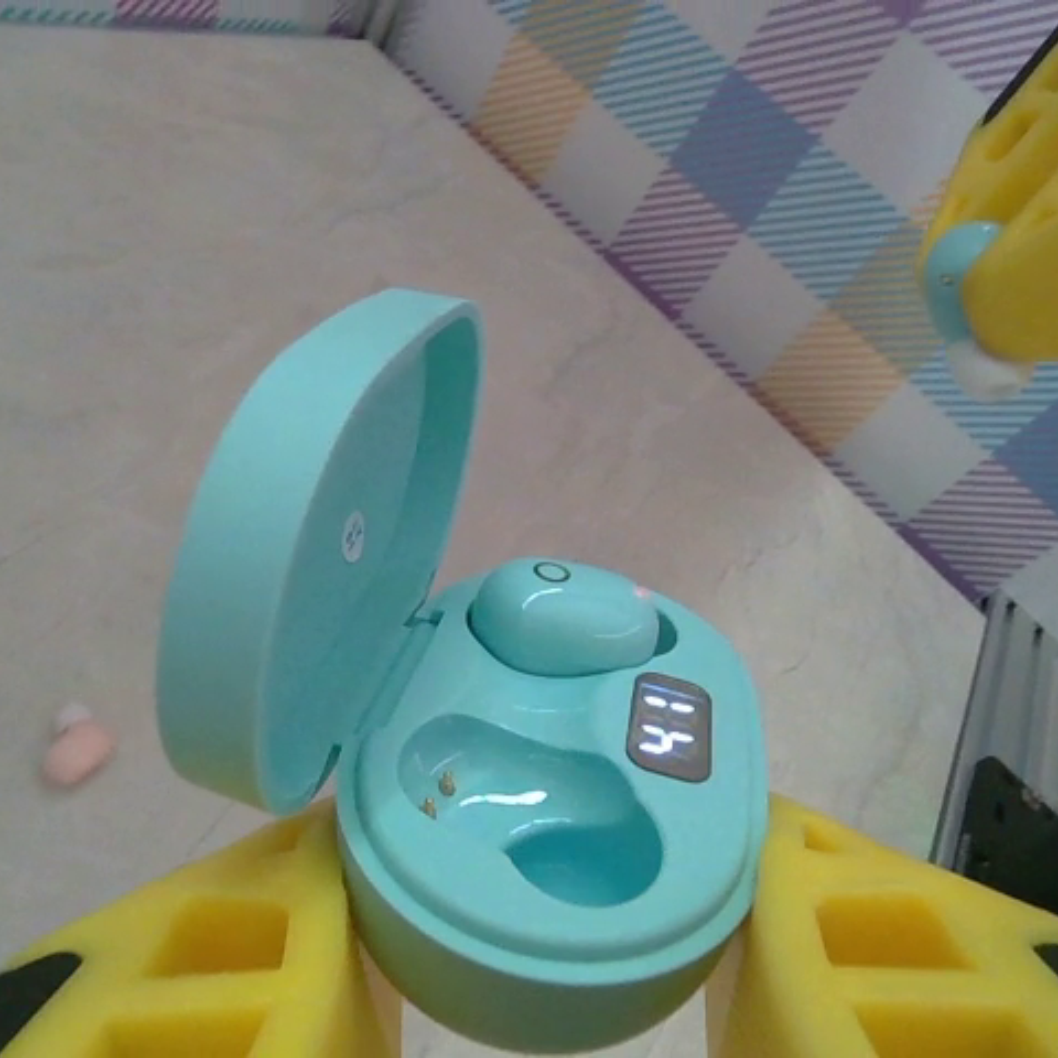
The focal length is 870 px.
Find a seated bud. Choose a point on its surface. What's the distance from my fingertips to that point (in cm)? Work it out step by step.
Where the fingertips would meet: pixel (552, 859), depth ≈ 9.3 cm
Seated bud: pixel (554, 618), depth ≈ 9.3 cm
Ahead = object depth - fingertip depth = 9.3 - 9.3 = 0.0 cm
Right of the fingertips ≈ 0.0 cm
Down from the fingertips ≈ -2.6 cm
Straight-line distance = sqrt(ahead^2 + right^2 + down^2) = sqrt(0.0^2 + 0.0^2 + (-2.6)^2) = 2.6 cm
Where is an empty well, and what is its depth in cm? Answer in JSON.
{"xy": [514, 812], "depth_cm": 7.9}
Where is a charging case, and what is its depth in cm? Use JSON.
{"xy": [547, 860], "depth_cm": 7.8}
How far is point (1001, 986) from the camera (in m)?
0.066
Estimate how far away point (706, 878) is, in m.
0.071
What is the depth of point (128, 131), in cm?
49.8
